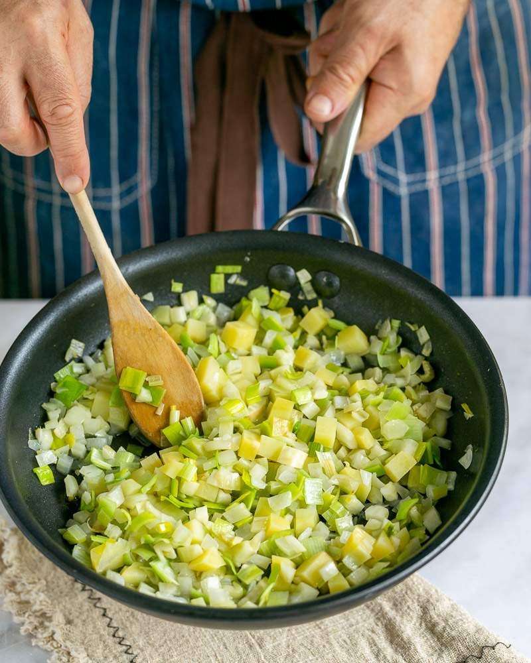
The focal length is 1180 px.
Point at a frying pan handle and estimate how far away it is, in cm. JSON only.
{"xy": [334, 172], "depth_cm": 68.5}
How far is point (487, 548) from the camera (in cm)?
64.1
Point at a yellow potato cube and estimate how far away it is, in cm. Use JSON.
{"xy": [211, 379], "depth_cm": 64.2}
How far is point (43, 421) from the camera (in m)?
0.63
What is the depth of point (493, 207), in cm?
92.0
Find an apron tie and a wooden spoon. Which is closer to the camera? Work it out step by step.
Apron tie: pixel (238, 115), depth: about 83.2 cm
Wooden spoon: pixel (140, 338), depth: about 63.2 cm
Depths: 63.2 < 83.2
Answer: wooden spoon
